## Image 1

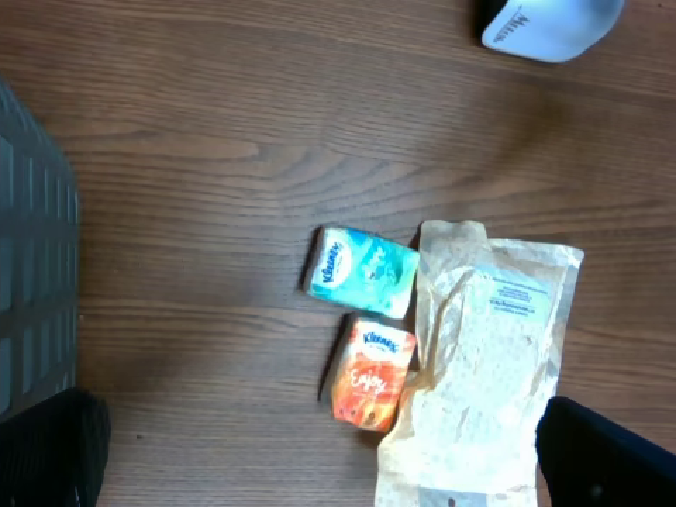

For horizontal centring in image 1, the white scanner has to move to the left.
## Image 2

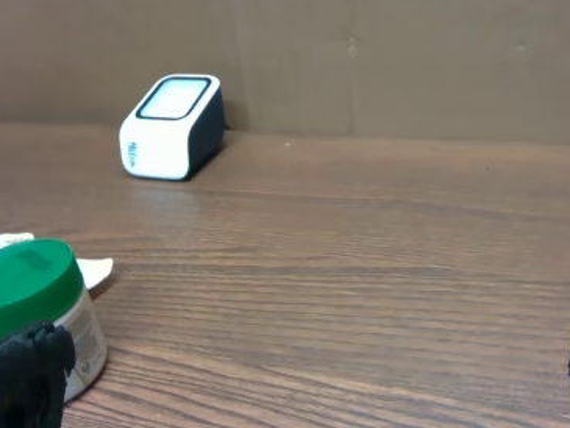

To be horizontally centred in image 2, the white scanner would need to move right.
